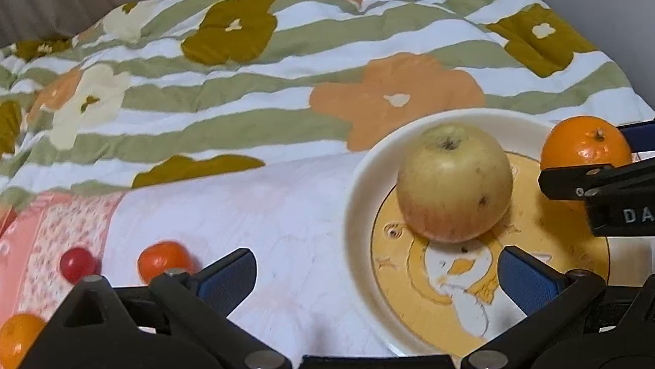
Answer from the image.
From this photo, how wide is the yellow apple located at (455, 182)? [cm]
6.9cm.

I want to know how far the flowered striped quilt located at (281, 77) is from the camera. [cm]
68.4cm.

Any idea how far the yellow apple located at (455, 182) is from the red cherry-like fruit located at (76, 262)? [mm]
279mm.

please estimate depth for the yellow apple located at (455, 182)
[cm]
20.0cm.

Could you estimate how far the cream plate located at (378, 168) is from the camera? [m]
0.253m.

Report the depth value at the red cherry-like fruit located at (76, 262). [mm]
216mm.

